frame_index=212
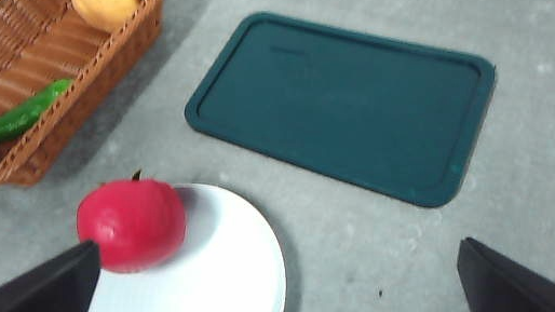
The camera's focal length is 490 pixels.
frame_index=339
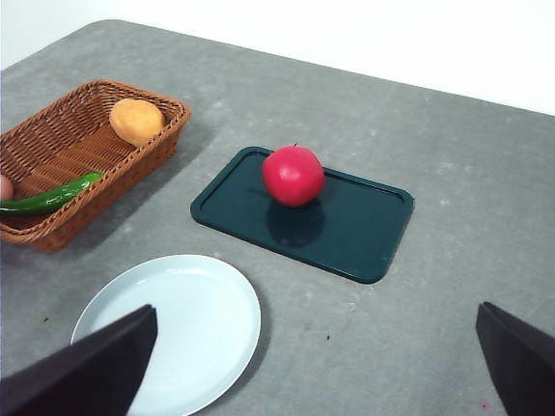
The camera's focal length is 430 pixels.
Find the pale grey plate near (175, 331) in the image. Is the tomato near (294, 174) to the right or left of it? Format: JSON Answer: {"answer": "right"}
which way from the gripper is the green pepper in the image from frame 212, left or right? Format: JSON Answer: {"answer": "left"}
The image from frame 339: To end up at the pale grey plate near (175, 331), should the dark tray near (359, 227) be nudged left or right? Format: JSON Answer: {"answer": "left"}
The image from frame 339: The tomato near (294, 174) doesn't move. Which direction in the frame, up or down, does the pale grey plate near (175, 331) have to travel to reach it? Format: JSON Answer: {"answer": "up"}
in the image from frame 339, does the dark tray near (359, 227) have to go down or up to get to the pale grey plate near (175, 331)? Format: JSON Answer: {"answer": "down"}
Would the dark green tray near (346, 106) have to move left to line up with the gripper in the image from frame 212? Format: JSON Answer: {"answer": true}
